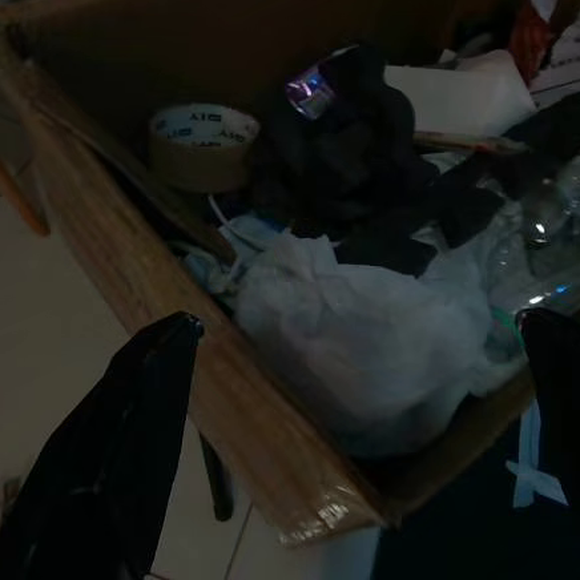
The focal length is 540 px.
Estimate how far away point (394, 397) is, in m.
0.22
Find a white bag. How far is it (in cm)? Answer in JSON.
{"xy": [379, 353], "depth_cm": 21.3}
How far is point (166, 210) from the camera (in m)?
0.28
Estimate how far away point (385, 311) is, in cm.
21.1
